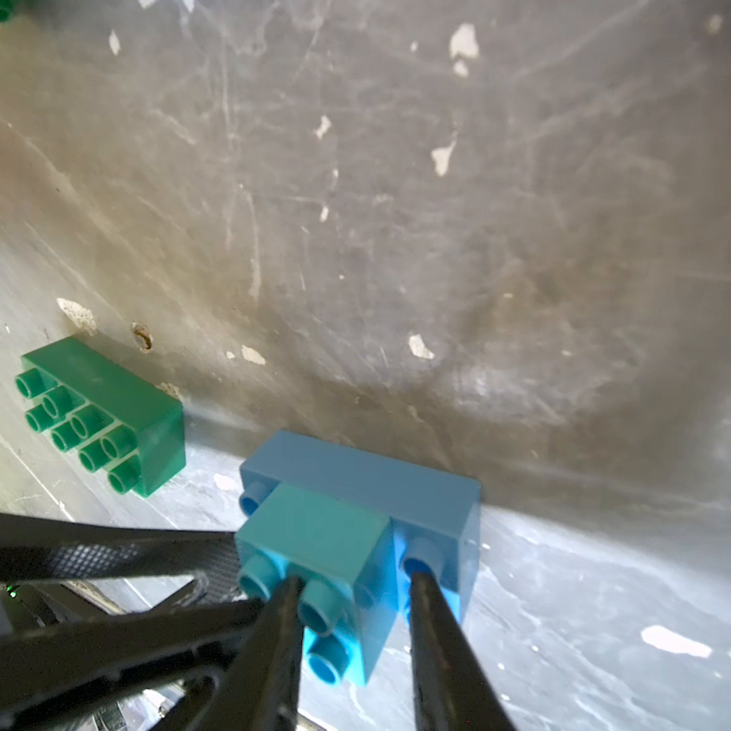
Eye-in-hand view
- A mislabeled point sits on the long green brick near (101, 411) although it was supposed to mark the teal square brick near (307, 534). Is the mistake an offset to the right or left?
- left
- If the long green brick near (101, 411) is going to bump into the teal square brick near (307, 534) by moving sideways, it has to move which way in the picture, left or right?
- right
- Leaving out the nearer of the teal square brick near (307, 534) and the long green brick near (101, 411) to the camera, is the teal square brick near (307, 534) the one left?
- no
